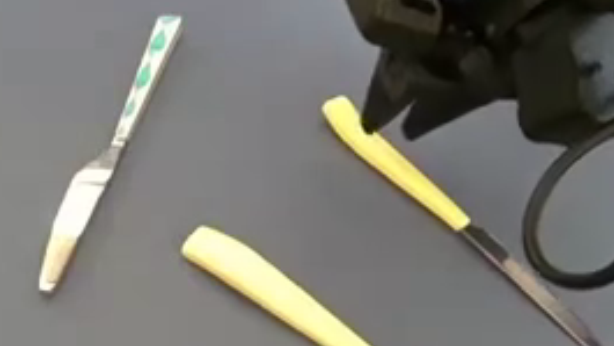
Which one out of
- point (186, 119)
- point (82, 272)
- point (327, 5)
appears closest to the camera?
point (82, 272)

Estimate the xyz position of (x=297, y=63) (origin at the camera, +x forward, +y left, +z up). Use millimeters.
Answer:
(502, 8, 70)

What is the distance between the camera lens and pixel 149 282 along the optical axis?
33.6 cm

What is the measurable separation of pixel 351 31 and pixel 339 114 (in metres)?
0.112

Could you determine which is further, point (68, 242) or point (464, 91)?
point (464, 91)

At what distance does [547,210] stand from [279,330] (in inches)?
8.30

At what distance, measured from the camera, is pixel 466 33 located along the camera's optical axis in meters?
0.367

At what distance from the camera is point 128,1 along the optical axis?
494 millimetres

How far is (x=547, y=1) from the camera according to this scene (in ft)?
1.098

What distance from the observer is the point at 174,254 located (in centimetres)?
35.4

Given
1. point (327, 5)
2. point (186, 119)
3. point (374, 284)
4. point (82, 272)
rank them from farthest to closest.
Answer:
point (327, 5) → point (186, 119) → point (374, 284) → point (82, 272)

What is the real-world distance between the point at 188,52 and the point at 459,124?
0.596ft

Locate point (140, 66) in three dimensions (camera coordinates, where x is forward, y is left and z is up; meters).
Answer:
(0.443, 0.099, 0.062)

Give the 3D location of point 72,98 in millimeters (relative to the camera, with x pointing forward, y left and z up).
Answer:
(410, 130, 41)

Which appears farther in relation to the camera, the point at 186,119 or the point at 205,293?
the point at 186,119

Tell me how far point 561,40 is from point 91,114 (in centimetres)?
23.6

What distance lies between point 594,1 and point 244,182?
0.608 ft

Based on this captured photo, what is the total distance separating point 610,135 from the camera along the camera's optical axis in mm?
334

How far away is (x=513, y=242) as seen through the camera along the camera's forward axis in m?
0.439

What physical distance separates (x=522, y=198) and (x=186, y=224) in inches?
8.47

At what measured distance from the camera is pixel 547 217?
0.465 m

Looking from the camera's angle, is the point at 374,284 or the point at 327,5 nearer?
the point at 374,284

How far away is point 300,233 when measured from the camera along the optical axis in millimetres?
390
